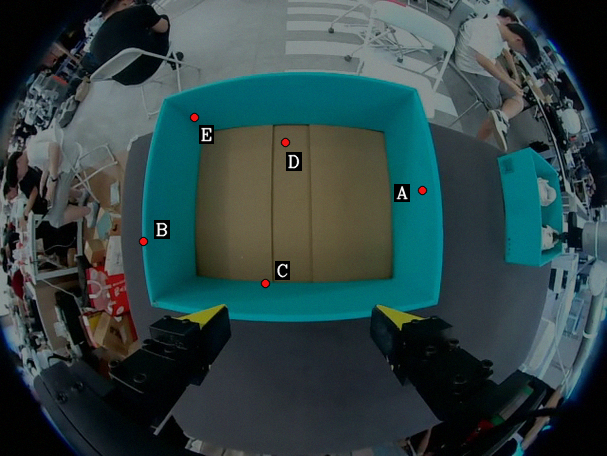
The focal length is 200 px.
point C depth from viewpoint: 32.1 cm.
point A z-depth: 23.0 cm.
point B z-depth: 19.8 cm.
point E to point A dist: 37.7 cm.
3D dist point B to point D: 27.8 cm.
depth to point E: 26.9 cm.
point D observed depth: 33.1 cm.
